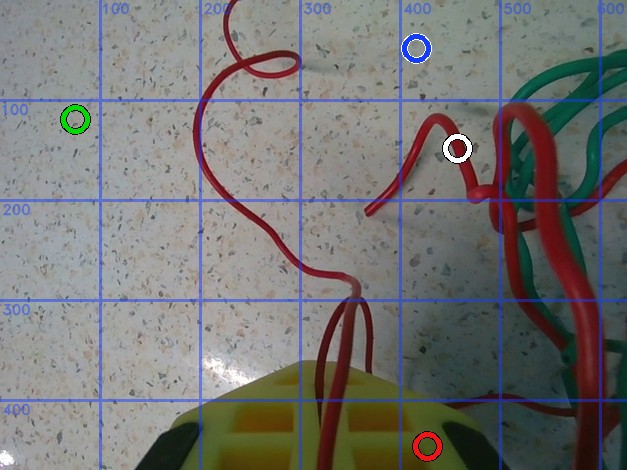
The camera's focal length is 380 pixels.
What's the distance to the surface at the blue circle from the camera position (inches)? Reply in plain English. In camera coordinates, the surface at the blue circle has a depth of 5.0 inches.
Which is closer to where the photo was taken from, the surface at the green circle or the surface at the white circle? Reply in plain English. From the camera's viewpoint, the closer of the surface at the green circle and the surface at the white circle is the surface at the white circle.
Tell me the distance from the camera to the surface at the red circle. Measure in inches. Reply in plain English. As far as I can tell, the surface at the red circle is 2.3 inches from the camera.
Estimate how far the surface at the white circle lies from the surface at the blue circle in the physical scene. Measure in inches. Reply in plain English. The direct distance between the surface at the blue circle and the surface at the white circle works out to 1.6 inches.
